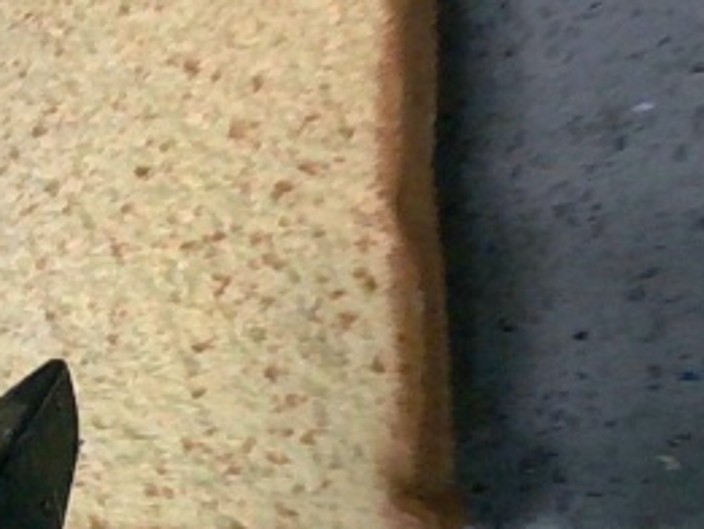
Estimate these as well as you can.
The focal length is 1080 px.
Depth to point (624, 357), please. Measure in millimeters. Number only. 179
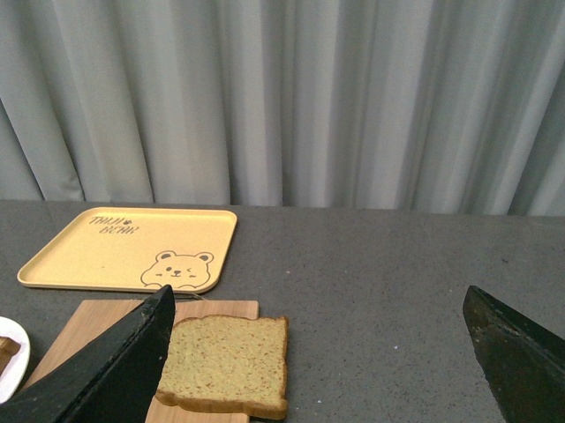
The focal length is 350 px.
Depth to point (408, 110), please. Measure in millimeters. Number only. 638
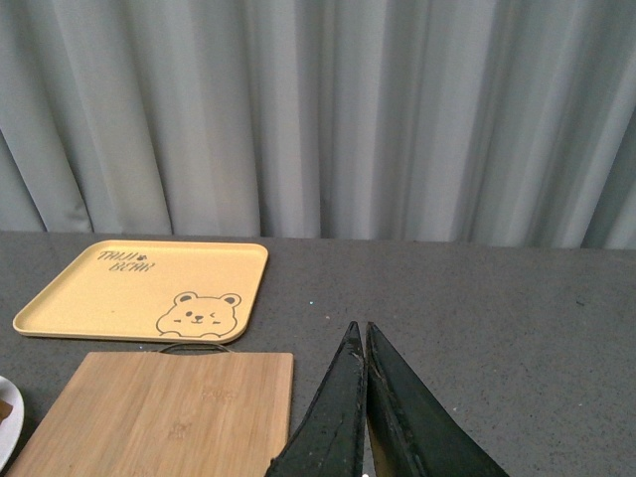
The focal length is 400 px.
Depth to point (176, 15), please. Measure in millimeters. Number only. 535
